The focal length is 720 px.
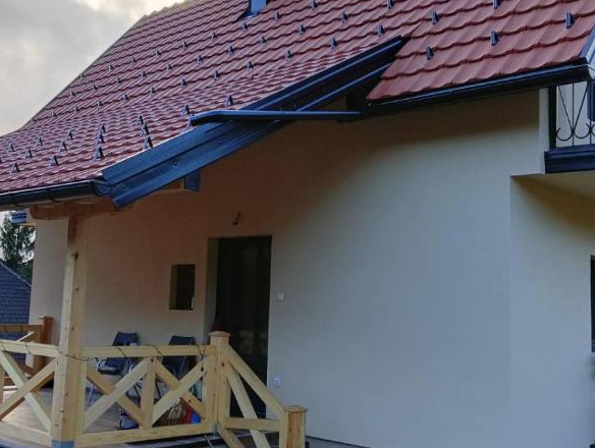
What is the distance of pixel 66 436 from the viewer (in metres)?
5.70

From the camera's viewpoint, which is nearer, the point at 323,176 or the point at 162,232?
the point at 323,176

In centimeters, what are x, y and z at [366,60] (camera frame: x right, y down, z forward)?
(65, -156, 693)

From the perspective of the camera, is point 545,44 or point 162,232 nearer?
point 545,44

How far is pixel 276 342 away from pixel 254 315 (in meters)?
0.72

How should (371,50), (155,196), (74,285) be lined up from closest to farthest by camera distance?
(74,285)
(371,50)
(155,196)

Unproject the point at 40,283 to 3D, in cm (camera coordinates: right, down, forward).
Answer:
(-384, 89, 1057)

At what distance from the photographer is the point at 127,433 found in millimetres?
6131

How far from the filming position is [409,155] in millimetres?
6976

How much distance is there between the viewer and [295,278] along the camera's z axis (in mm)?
7662

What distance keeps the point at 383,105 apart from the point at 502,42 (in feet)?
3.86

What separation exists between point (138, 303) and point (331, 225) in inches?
127

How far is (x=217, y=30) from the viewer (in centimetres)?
1072

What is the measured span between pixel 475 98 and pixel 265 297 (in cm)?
335

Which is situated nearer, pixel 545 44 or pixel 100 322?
pixel 545 44

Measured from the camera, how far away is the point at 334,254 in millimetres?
7393

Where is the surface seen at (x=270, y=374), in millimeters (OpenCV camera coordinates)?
(-297, 1619, 7784)

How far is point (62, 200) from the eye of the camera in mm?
5156

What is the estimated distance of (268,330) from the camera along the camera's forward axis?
8.04m

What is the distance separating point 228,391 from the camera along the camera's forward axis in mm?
6874

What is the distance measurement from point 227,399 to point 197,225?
255 centimetres

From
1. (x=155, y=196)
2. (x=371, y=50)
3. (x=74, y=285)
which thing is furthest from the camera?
(x=155, y=196)

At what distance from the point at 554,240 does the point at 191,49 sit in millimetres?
6107
